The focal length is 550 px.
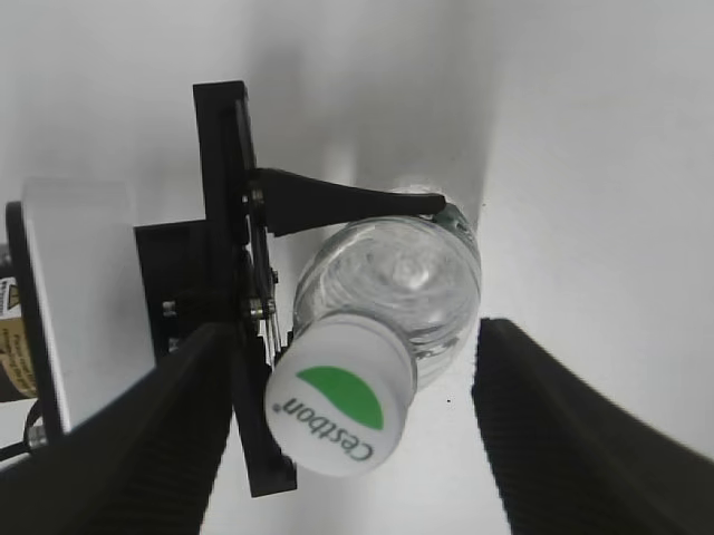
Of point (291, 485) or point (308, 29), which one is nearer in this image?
point (291, 485)

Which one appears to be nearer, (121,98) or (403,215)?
(403,215)

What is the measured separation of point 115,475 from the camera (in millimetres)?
67

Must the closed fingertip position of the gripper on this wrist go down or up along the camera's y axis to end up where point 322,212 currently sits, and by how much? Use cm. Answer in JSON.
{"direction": "up", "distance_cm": 3.8}

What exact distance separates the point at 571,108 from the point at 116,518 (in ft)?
0.806

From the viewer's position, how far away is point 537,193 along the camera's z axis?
26.5 cm

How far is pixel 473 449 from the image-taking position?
0.305m

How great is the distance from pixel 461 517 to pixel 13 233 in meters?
0.287

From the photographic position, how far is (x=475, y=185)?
0.886ft

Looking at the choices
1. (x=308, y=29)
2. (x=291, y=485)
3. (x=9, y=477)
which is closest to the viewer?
(x=9, y=477)

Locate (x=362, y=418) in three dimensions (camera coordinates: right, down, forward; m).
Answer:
(0.001, 0.036, 0.115)

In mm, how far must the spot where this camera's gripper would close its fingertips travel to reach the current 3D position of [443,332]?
61

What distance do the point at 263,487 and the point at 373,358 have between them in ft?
0.440

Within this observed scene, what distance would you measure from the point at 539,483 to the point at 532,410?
1.1 centimetres

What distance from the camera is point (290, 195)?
195mm

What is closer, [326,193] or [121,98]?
[326,193]

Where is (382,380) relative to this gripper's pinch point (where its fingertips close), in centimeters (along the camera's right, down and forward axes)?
(0.6, 0.3, -0.6)

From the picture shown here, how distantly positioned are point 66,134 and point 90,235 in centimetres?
22.0

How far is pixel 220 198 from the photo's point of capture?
191 mm

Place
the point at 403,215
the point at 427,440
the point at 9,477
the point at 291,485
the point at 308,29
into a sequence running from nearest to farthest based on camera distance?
the point at 9,477 < the point at 403,215 < the point at 291,485 < the point at 308,29 < the point at 427,440

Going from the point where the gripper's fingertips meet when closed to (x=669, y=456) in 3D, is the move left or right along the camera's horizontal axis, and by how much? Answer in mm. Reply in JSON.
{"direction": "right", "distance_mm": 41}

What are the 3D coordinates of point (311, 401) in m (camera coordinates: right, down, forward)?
(-0.010, 0.033, 0.116)

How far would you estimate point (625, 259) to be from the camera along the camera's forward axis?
0.869 feet

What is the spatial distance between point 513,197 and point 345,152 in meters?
0.087

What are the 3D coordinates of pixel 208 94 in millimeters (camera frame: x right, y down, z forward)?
(-54, -55, 196)

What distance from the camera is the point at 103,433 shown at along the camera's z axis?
0.254 ft

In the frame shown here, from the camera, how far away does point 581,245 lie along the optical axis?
0.267 metres
